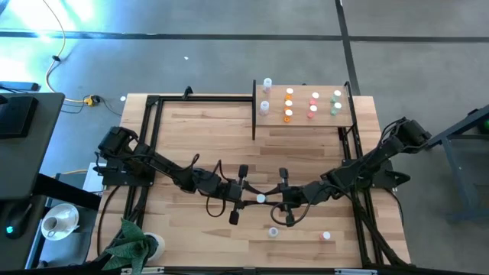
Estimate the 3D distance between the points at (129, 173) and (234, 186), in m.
0.42
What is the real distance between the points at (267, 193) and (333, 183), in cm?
20.3
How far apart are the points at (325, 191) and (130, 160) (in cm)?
54.4
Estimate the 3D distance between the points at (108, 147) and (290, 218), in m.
0.55
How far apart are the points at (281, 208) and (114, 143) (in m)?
0.52
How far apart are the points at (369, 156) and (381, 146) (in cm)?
4.3
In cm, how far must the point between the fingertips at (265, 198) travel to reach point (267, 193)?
2.0
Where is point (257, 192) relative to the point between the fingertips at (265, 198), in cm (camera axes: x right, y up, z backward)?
-2.5, 2.1, 0.6
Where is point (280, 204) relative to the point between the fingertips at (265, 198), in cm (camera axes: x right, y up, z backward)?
4.3, -0.6, 4.1
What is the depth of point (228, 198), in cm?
71.0
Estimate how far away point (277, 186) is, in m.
0.76
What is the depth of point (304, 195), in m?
0.73
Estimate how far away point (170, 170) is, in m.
0.72
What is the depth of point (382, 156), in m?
0.67
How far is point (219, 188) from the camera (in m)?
0.76
